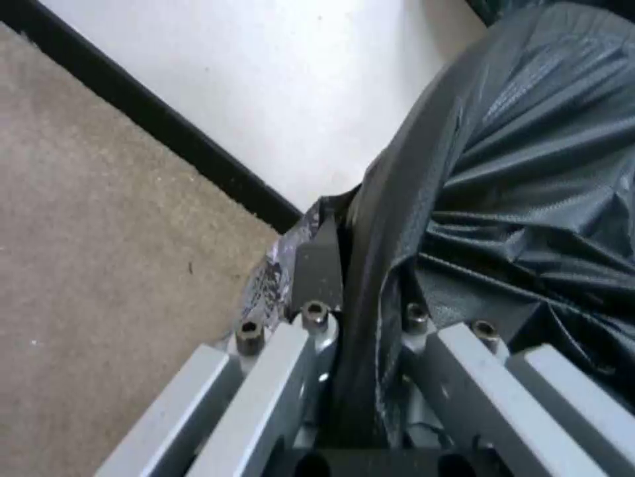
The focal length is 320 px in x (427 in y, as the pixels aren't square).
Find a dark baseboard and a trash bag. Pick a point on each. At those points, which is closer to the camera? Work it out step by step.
Dark baseboard: pixel (120, 85), depth ≈ 48.7 cm
Trash bag: pixel (493, 214), depth ≈ 15.4 cm
Comparison: 15.4 < 48.7
Closer: trash bag
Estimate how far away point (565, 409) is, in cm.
7.3
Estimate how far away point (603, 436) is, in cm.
6.6
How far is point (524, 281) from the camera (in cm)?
15.4
